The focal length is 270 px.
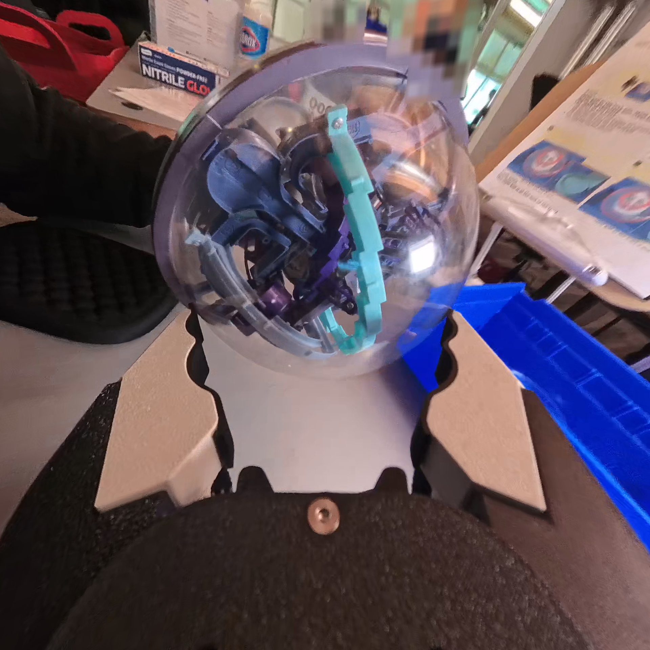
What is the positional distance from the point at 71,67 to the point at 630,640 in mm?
1117

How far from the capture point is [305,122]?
94 millimetres

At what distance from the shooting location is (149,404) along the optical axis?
0.247 feet

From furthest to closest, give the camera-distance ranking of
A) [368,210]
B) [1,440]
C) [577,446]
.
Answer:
[577,446]
[1,440]
[368,210]

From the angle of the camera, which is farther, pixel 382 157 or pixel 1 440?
pixel 1 440

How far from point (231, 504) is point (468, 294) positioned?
358mm

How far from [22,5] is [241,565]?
148.7cm

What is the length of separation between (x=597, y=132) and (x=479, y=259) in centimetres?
22.3

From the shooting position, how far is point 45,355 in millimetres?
223

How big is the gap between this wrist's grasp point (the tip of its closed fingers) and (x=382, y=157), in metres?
0.074

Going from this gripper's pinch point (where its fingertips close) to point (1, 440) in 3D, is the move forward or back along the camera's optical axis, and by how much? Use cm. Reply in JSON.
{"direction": "forward", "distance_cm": 2.7}

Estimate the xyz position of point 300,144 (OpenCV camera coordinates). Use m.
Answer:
(-0.009, -0.063, 0.095)

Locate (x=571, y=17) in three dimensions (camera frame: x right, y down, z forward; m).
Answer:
(3.050, -3.803, 3.368)

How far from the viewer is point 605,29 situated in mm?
3439

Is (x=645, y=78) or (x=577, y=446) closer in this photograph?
(x=577, y=446)

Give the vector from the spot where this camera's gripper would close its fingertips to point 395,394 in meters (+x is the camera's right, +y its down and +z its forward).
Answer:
(0.081, 0.095, 0.162)

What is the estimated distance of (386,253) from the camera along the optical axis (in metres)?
0.105

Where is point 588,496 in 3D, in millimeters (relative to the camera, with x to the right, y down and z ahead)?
(54, 35, 56)

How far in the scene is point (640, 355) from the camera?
1.375 meters

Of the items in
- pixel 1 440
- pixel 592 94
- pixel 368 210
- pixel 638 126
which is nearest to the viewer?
pixel 368 210

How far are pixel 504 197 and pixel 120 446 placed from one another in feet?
1.821

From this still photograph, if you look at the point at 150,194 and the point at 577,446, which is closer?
the point at 577,446

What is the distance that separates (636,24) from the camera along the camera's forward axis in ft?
10.512

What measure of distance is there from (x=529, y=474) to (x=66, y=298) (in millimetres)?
333

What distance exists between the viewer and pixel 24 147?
0.801 feet

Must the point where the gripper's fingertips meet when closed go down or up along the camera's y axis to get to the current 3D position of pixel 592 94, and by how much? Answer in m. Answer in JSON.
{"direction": "up", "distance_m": 0.315}

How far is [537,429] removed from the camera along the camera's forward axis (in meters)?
0.070
